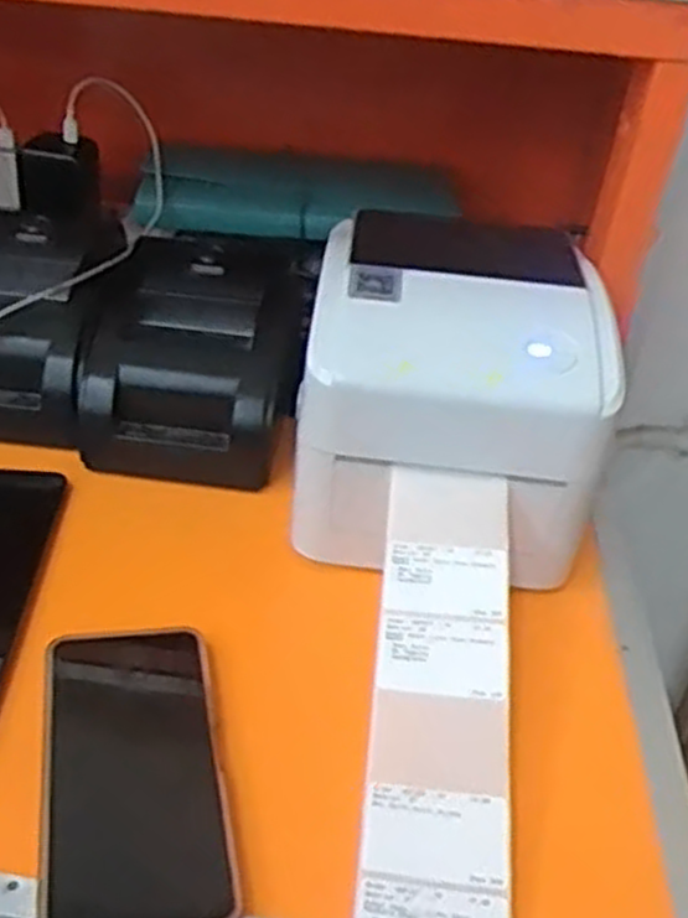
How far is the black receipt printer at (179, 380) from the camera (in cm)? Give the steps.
Edge pixels: (195, 238), (195, 485)
True size ~ 17.0 cm
Size in pixels = 485 - 238 = 247 px
Focal length ~ 980 px
Depth = focal length * true size / size in pixels = 980 * 17.0 / 247 = 67.4 cm
